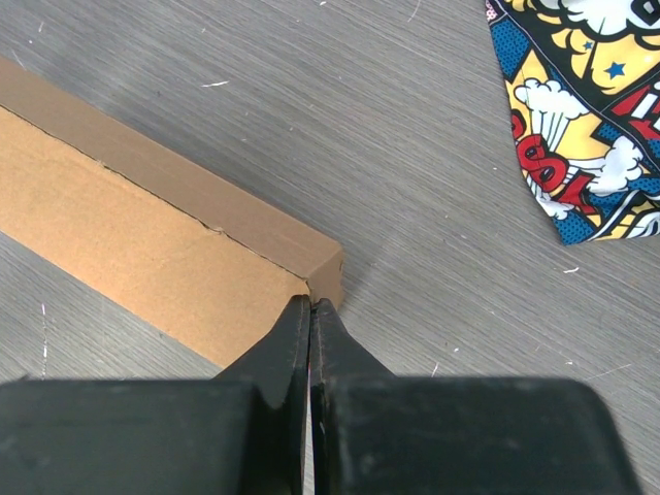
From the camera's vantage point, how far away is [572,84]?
37.8cm

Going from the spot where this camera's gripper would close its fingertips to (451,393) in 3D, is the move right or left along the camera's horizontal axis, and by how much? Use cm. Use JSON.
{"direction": "right", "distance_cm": 1.6}

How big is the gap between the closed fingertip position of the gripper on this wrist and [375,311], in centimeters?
22.0

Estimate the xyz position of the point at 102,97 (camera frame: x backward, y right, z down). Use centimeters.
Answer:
(-40.6, -21.0, -13.9)

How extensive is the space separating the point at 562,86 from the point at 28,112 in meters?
0.39

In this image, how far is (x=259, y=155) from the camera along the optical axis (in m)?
0.39

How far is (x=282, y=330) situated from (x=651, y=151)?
0.35 m

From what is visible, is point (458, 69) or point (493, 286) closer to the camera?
point (493, 286)

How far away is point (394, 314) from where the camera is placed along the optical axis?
14.22 inches

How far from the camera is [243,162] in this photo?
1.273ft

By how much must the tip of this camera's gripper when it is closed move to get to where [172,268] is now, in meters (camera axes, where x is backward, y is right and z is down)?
(-0.040, -0.060, -0.011)

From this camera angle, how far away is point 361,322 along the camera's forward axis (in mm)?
361

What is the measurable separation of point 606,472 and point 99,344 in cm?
40.8

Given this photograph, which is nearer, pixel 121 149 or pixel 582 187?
pixel 121 149

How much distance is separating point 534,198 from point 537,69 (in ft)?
0.36

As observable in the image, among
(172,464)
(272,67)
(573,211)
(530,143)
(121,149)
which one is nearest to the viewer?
(172,464)

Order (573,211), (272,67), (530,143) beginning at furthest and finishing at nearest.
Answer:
(272,67)
(530,143)
(573,211)

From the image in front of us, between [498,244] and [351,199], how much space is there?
126 mm

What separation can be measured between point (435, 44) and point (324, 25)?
101 millimetres

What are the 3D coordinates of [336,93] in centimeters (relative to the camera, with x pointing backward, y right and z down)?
(-39.3, 0.6, -13.5)

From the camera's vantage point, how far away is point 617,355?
13.68 inches

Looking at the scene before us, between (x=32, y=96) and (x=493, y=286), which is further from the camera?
(x=493, y=286)

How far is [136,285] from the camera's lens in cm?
19.0

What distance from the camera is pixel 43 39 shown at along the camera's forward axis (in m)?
0.42

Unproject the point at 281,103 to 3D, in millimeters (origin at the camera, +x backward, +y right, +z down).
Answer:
(-395, -43, -127)

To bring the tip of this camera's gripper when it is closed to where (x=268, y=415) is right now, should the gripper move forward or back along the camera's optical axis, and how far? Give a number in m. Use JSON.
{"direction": "back", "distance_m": 0.106}

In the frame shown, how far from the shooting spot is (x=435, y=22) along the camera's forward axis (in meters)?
0.40
